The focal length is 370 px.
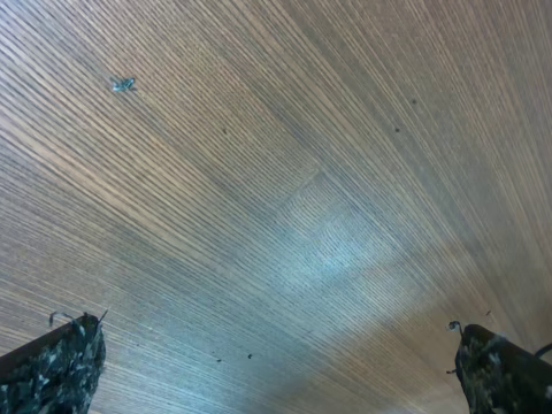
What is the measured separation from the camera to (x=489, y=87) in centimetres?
26.0

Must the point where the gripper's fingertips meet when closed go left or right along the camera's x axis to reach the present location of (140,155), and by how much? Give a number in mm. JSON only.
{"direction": "left", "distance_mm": 72}

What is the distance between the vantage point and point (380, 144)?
0.808ft

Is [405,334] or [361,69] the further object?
[405,334]

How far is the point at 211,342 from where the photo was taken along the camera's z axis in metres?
0.264

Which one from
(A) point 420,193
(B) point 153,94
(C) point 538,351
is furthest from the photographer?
(C) point 538,351

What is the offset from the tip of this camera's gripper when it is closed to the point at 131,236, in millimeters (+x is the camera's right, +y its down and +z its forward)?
(-83, -17, 116)

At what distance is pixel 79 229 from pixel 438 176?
0.242 m

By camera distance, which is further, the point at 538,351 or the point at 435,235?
the point at 538,351

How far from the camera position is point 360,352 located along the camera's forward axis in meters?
0.331

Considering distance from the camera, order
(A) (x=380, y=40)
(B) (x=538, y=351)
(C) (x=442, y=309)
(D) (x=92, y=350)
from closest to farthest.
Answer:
(D) (x=92, y=350)
(A) (x=380, y=40)
(C) (x=442, y=309)
(B) (x=538, y=351)

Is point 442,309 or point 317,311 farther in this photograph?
point 442,309

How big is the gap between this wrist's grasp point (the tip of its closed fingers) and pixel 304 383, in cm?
25.6

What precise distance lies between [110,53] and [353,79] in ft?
0.430

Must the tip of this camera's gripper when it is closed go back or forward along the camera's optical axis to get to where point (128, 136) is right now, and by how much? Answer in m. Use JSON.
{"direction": "forward", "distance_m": 0.094}

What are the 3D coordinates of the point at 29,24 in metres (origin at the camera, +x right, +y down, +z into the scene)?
(-0.103, -0.076, 0.158)

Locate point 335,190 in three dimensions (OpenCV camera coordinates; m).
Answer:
(0.040, -0.011, 0.248)

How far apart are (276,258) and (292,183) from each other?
0.178 feet

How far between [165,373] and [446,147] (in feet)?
0.845

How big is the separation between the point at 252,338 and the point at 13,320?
149mm

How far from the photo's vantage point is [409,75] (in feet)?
0.764

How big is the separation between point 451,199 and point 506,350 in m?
0.237

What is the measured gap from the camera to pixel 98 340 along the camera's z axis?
0.095 m

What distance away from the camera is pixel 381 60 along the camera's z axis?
222mm

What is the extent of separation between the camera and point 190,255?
0.754ft

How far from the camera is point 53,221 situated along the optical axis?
0.634 ft

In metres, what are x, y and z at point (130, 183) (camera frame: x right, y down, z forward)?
(-0.077, -0.012, 0.199)
